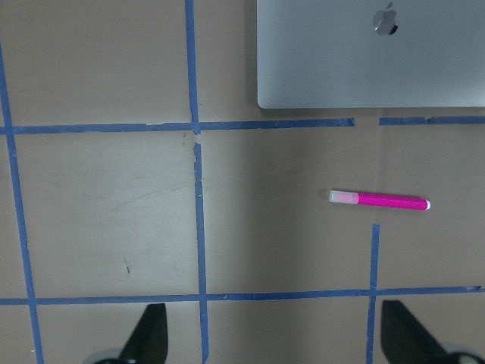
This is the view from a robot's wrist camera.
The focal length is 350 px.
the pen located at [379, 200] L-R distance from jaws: 0.16 m right
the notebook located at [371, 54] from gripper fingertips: 0.37 m
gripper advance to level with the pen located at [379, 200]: 0.30 m
